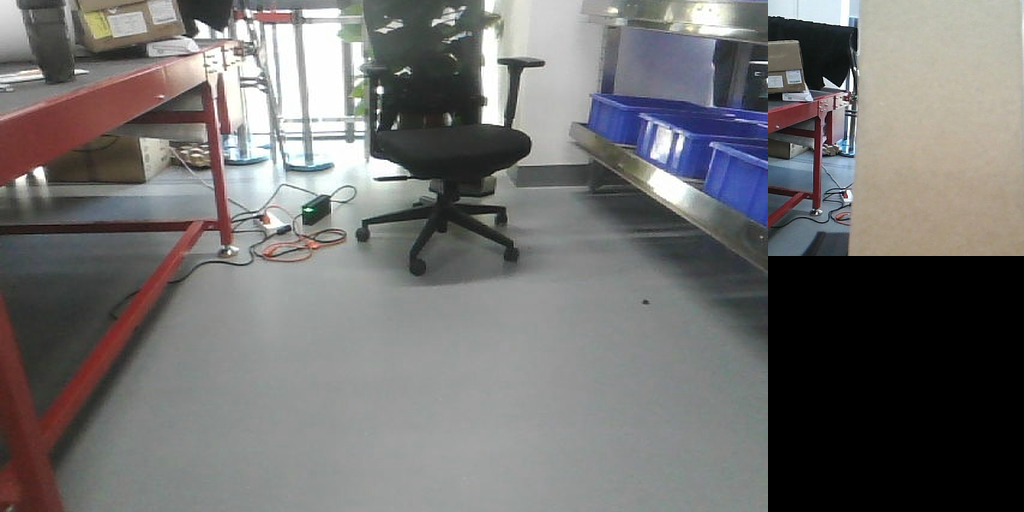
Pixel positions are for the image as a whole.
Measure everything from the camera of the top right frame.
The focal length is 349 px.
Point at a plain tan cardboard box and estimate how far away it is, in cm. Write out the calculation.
Pixel: (938, 163)
Edge pixels: (856, 169), (1023, 169)
Size in pixels = 1023 - 856 = 167 px
Physical size ~ 4.2 cm
Distance = focal length * physical size / size in pixels = 349 * 4.2 / 167 = 8.8 cm
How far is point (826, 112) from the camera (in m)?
2.242
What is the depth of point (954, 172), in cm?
8.6
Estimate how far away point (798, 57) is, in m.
1.844
